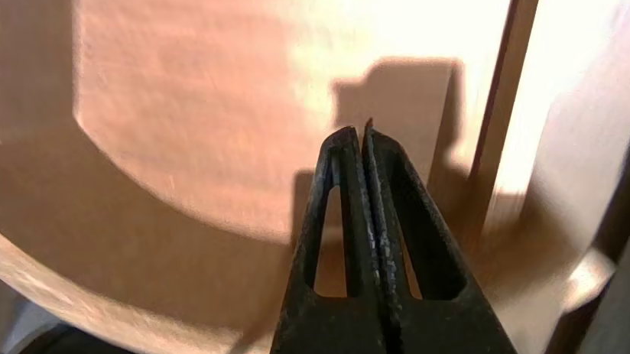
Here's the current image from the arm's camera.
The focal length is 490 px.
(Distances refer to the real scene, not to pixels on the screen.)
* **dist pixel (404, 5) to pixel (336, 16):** 1.4 in
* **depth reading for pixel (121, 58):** 11.3 in
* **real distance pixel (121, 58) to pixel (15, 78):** 2.3 in
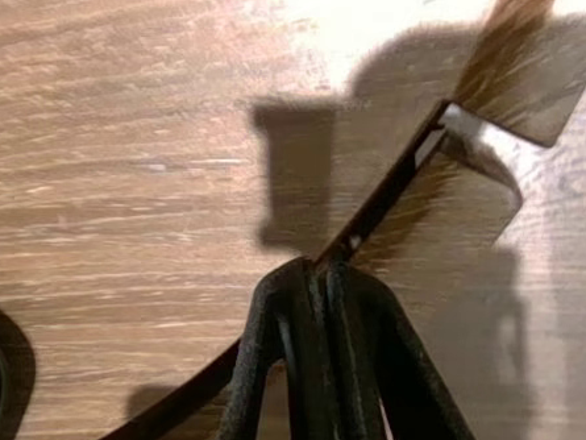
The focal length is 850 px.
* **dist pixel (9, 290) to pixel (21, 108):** 1.4 in
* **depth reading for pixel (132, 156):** 6.1 in
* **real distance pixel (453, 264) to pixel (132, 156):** 2.4 in
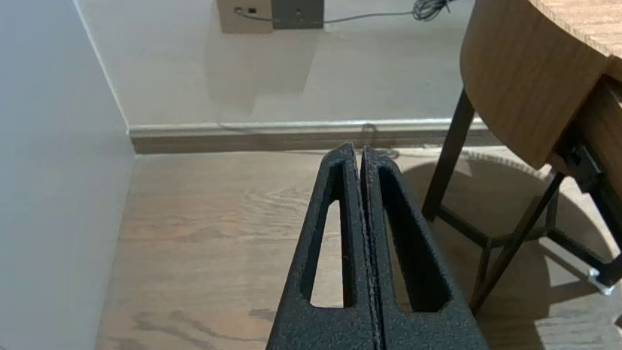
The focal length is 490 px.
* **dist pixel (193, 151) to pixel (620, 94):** 34.1 in
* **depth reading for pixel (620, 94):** 16.3 in
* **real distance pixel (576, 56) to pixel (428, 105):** 24.3 in
